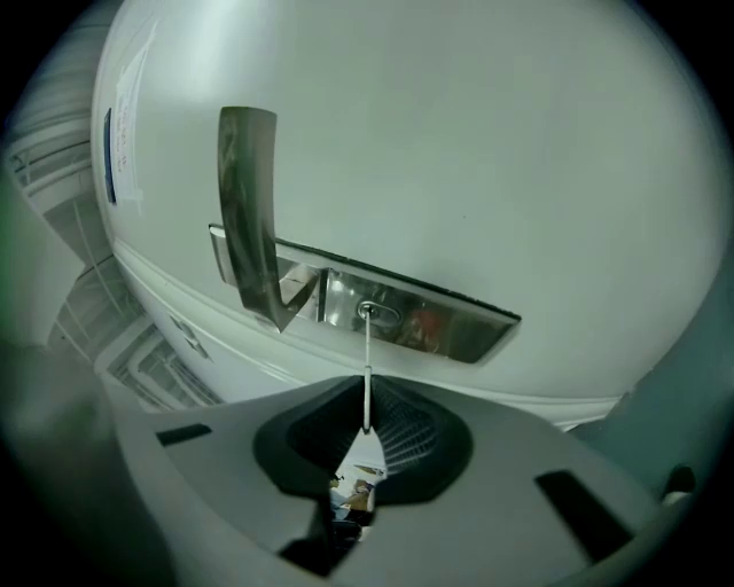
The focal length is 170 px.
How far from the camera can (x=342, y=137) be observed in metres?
0.087

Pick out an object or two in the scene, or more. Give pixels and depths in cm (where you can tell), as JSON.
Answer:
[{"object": "thin metal key", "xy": [368, 368]}, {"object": "lock plate", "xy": [401, 321], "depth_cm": 14.8}, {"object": "keyhole", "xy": [365, 308], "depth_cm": 14.7}, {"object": "lever handle", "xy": [248, 206], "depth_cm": 6.3}]

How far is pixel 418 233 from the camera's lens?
112 millimetres

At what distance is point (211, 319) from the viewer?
247 millimetres

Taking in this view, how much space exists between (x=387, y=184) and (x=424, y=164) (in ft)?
0.086

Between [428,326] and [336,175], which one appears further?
[428,326]

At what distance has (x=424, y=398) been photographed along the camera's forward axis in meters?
0.070

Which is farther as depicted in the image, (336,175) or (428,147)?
(336,175)

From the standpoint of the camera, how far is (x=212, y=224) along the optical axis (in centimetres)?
14.3

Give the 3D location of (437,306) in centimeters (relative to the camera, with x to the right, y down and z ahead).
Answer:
(5.6, 1.2, 13.2)

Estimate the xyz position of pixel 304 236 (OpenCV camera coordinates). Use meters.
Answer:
(-0.051, -0.044, 0.131)

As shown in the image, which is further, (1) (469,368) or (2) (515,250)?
(1) (469,368)

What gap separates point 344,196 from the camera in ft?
0.358

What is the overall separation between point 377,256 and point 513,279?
109 millimetres

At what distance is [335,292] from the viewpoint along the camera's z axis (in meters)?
0.144

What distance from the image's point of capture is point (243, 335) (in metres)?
0.242

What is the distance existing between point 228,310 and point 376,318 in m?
0.238

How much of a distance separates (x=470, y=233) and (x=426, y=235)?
3.1 cm
